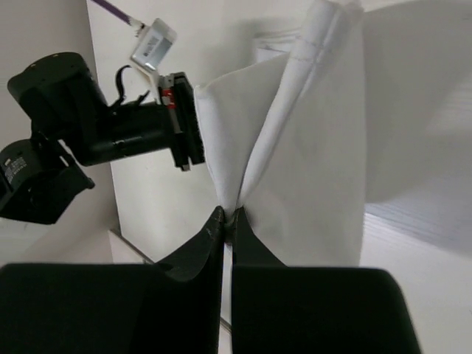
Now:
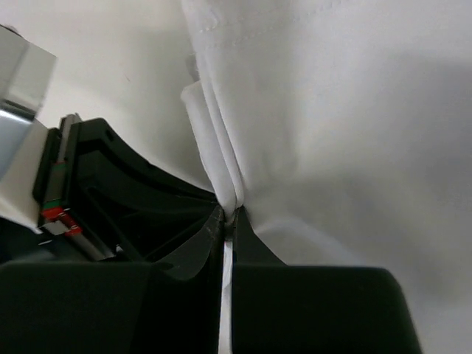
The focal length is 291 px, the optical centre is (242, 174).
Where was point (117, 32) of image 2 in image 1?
[205, 64]
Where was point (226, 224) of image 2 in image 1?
on the gripper
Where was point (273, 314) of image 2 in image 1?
on the gripper
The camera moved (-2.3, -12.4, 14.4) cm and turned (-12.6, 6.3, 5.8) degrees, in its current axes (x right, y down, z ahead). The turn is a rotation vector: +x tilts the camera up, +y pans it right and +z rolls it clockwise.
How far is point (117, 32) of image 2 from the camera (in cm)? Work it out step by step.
In image 1: (205, 64)
Lens distortion: small
With the camera's turn undone = (205, 64) rotated by (12.6, -6.3, -5.8) degrees = (149, -14)
Parallax in y = -14 - 32 = -46 px
Pixels from centre = -14 - 174 = -188 px
Depth = (focal length * move down - pixels from centre * move ahead) / parallax = (291 * (-12.4) - (-188) * 14.4) / (-46) = (-3608.4 - (-2707.2)) / (-46) = -901.2 / (-46) = 19.6 cm
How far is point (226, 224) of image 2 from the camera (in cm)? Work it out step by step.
In image 1: it moves with the camera, so can't triangulate
Estimated depth ≈ 12.3 cm
